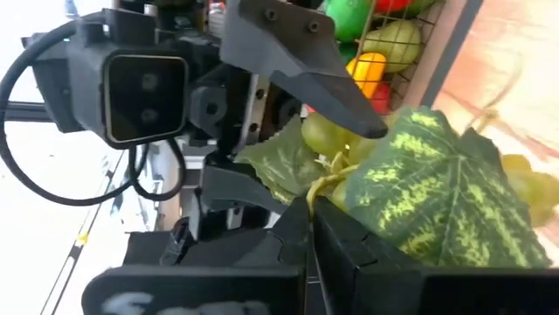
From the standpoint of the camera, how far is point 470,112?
1.137 ft

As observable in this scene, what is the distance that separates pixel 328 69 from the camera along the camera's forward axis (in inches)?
4.82

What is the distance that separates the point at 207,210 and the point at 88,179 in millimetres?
3975

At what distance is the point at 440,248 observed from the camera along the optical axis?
7.2 cm

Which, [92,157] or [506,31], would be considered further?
[92,157]

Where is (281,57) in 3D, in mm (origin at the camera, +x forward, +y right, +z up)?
(115, 1, 42)

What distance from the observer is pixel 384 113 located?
1.574 feet

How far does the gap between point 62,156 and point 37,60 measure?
3.788m

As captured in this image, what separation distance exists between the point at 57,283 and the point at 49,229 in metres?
0.550

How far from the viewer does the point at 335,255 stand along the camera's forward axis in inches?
2.78

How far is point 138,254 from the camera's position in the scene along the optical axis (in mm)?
2077

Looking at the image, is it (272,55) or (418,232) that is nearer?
(418,232)

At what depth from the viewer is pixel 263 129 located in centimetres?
16.9

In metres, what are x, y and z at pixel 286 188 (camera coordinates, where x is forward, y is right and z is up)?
(0.123, 0.003, -0.013)

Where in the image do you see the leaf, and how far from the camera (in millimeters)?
(437,183), 77 millimeters

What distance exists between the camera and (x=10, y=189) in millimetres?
2645

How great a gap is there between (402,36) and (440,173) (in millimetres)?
392

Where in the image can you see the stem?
(320,182)

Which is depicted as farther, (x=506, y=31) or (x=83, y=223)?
(x=83, y=223)
